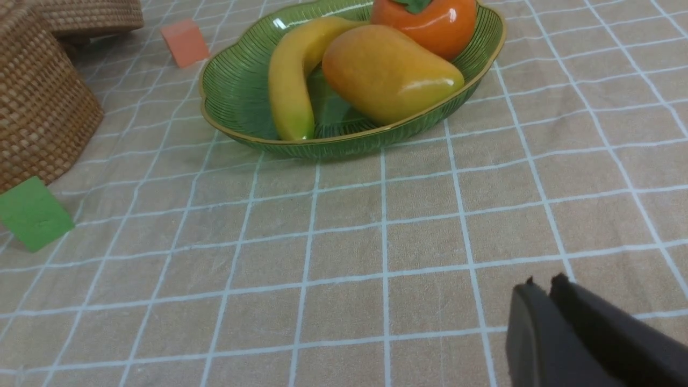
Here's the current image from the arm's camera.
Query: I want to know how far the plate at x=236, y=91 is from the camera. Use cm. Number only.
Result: 43.7
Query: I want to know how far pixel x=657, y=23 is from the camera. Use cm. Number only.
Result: 40.3
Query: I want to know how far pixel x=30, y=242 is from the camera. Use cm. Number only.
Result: 35.8
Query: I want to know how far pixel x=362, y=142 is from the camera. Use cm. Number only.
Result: 32.5
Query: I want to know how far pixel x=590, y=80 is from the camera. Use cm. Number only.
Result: 36.8
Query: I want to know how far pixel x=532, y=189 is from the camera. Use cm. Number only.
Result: 30.1
